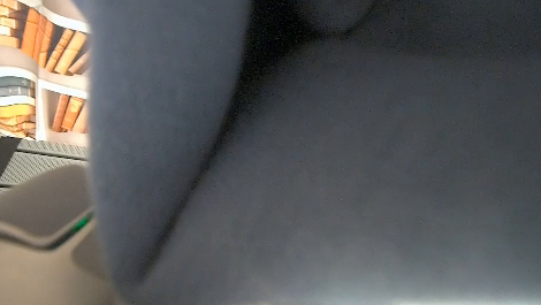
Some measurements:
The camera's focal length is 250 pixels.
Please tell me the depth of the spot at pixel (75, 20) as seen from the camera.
roughly 39.3 cm
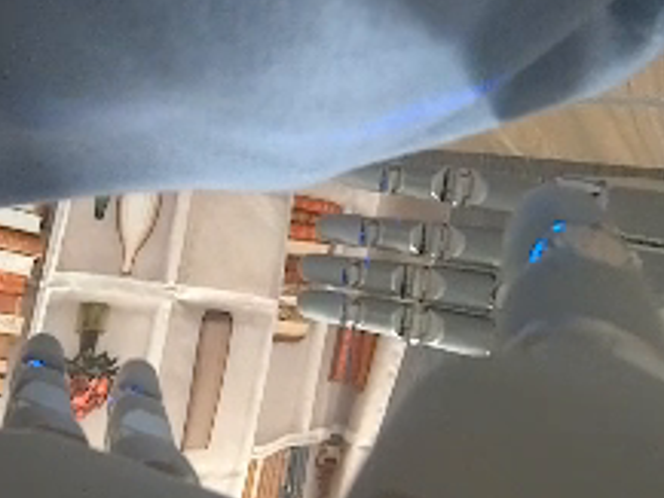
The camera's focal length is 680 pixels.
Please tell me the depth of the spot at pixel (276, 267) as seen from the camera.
roughly 95.2 cm
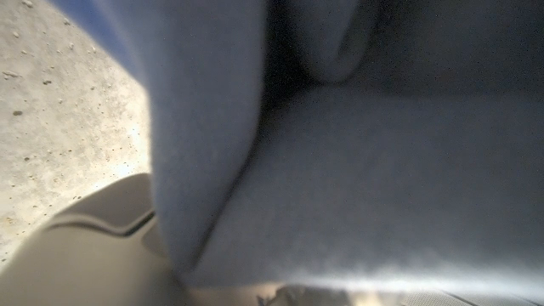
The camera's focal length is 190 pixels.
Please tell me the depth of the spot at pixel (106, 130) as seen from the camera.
roughly 38.5 cm
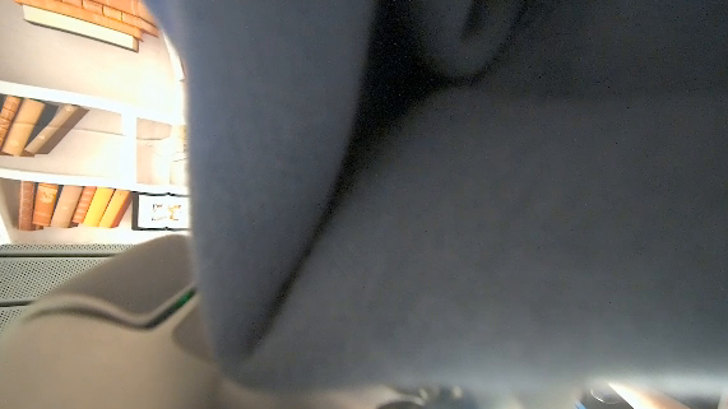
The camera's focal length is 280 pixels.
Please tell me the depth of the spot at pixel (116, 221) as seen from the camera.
roughly 53.1 cm
